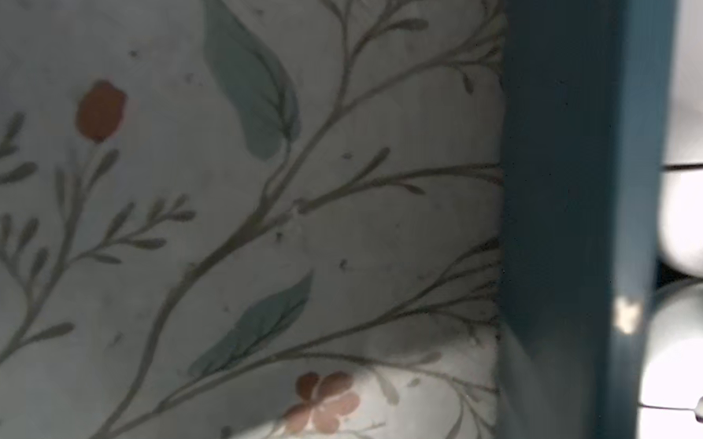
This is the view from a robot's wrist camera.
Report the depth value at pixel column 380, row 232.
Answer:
4.4 inches or so.
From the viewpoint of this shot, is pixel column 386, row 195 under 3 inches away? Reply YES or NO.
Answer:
NO
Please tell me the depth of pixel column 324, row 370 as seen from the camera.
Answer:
The camera is 4.7 inches from pixel column 324, row 370.
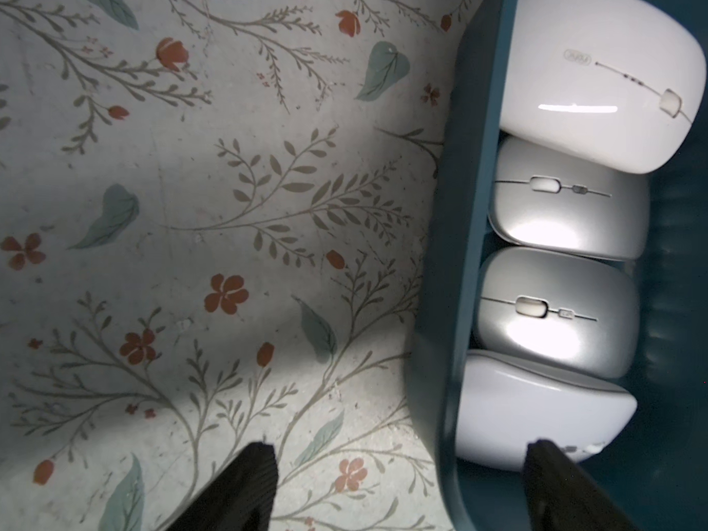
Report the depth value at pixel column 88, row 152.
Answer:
5.6 inches or so.
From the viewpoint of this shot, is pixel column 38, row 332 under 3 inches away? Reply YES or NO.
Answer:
NO
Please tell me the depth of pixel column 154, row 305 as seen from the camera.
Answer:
The camera is 5.8 inches from pixel column 154, row 305.
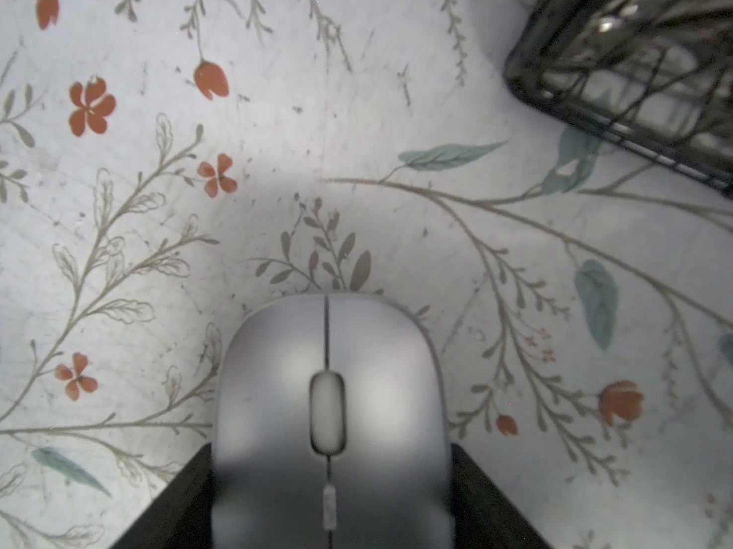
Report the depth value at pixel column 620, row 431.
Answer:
3.7 inches or so.
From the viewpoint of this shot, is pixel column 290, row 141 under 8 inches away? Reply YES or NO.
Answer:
YES
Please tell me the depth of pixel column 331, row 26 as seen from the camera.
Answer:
The camera is 3.5 inches from pixel column 331, row 26.
